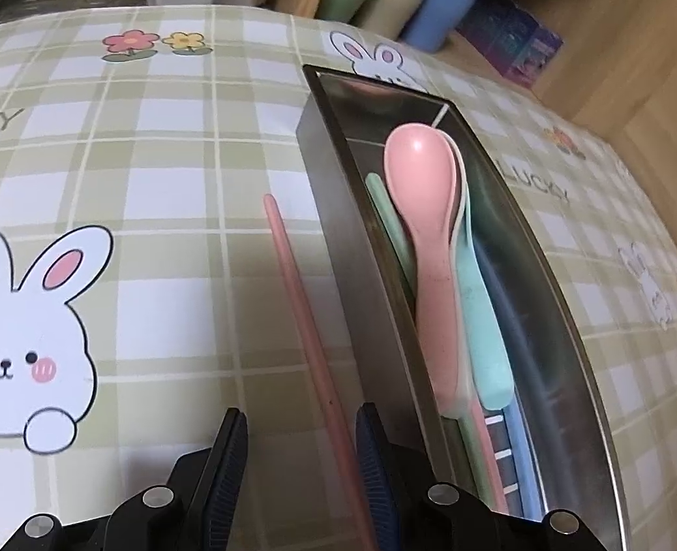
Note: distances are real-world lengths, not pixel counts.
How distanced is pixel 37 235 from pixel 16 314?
0.037 m

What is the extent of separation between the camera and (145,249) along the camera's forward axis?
0.473ft

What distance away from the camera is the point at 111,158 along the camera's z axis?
163 mm

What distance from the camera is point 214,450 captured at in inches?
3.45

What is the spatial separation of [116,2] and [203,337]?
1.371 feet

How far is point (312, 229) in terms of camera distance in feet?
0.588

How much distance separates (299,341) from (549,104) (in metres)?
0.593

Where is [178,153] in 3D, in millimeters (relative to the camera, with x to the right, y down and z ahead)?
(-75, -61, 178)

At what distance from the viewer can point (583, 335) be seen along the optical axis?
0.708 ft

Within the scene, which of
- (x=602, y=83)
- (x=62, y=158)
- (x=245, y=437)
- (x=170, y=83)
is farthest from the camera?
(x=602, y=83)

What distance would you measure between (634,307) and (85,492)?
376 millimetres

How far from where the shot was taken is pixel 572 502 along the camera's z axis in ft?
0.437

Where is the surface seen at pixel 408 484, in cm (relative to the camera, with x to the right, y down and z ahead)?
(1.7, 4.6, 8.1)

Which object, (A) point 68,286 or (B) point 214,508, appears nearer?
(B) point 214,508

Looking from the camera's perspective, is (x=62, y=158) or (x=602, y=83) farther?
(x=602, y=83)

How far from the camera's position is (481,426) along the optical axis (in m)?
0.148

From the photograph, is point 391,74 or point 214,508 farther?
point 391,74

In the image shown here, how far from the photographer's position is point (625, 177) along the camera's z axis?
1.585 feet

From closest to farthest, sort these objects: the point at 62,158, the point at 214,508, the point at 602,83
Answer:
the point at 214,508
the point at 62,158
the point at 602,83

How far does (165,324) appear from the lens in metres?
0.131

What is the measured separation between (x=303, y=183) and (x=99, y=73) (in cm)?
15.4

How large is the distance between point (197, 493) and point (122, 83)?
0.229m

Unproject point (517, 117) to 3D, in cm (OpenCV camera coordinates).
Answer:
(19.3, -17.2, 38.0)
